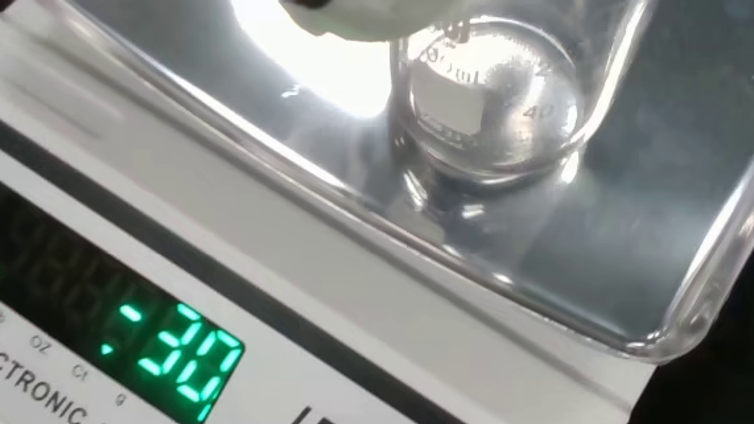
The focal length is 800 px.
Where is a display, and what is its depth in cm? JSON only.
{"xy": [90, 303], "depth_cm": 19.9}
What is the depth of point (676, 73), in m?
0.197
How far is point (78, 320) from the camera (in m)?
0.200
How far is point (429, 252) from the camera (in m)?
0.178
